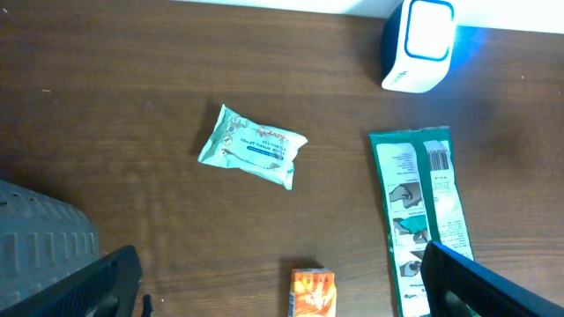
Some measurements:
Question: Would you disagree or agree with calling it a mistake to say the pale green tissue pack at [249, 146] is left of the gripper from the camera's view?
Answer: disagree

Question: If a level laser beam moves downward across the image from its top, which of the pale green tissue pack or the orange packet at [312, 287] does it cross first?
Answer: the pale green tissue pack

